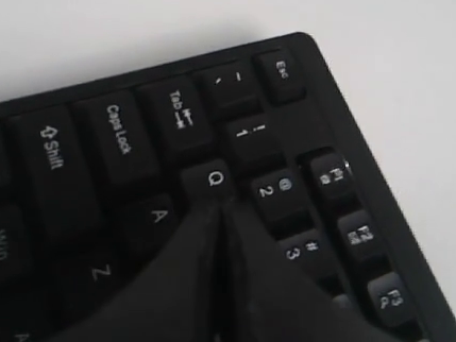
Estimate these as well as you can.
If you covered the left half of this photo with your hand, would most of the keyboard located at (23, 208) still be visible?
no
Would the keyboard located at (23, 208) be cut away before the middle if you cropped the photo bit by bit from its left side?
yes
